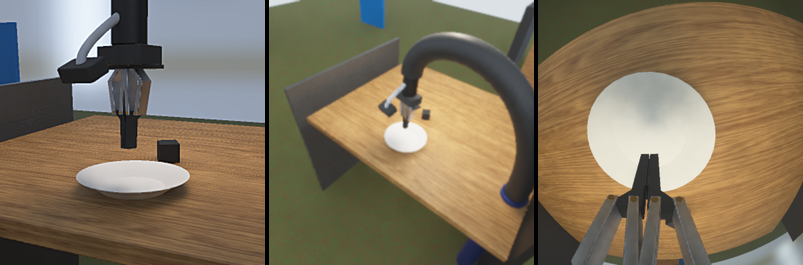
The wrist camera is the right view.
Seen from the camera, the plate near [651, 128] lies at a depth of 179 millimetres.
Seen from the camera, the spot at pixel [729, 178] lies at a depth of 221 millimetres.
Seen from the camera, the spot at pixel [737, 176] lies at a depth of 220 millimetres.
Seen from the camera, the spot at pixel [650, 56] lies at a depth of 149 millimetres.
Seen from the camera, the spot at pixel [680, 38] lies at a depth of 141 millimetres.
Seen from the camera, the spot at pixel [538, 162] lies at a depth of 203 millimetres.
